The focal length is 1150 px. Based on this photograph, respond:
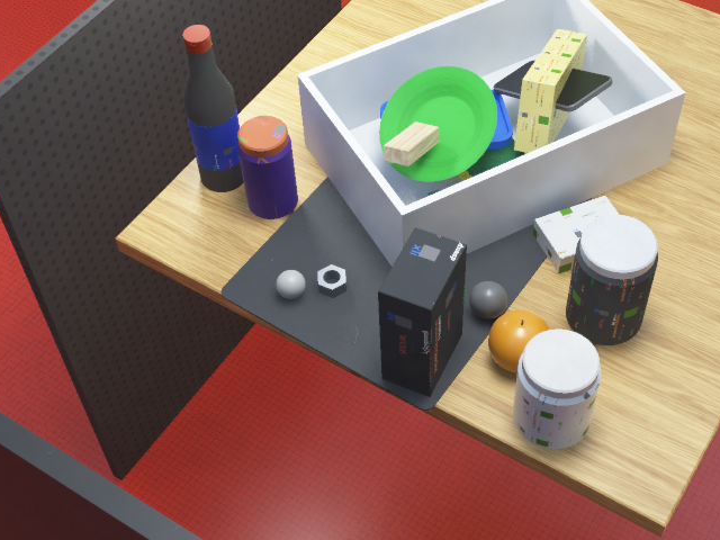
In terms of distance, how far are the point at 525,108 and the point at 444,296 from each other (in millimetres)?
316

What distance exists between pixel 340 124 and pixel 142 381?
85.3 centimetres

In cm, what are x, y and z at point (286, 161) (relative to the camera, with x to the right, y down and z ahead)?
(-8.6, -12.7, 134.2)

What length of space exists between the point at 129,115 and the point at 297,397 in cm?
74.6

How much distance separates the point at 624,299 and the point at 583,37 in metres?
0.404

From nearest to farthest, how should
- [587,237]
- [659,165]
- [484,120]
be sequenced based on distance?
[587,237], [484,120], [659,165]

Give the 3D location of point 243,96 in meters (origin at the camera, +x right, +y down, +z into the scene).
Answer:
(-0.194, -0.289, 1.908)

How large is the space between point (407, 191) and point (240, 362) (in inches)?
36.44

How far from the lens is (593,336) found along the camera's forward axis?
126.4 cm

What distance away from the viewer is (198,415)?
7.167 feet

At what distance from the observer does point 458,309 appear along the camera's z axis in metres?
1.230

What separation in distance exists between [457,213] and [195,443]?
1.027m

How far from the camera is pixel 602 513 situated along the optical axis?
202.7 cm

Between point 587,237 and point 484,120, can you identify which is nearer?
point 587,237

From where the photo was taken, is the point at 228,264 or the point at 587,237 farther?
the point at 228,264

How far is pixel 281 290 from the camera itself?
1311 millimetres

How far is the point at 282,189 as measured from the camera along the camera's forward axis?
1370 mm

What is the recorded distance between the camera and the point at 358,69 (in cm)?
142.2

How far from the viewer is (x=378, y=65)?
143.5 cm

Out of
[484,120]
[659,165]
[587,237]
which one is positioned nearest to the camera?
[587,237]

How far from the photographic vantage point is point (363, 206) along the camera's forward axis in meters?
1.360

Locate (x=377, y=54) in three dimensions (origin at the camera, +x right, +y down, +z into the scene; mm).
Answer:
(22, -267, 1420)
